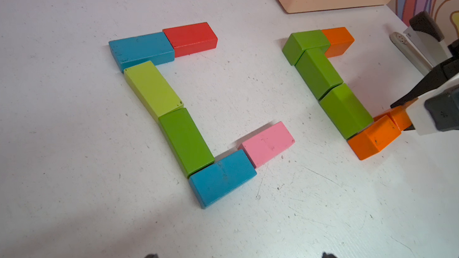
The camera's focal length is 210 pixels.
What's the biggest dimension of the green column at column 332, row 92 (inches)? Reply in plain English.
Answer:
The physical length of the green column at column 332, row 92 comes to roughly 2.4 in.
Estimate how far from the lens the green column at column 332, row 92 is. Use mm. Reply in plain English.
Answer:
Seen from the camera, the green column at column 332, row 92 lies at a depth of 277 mm.
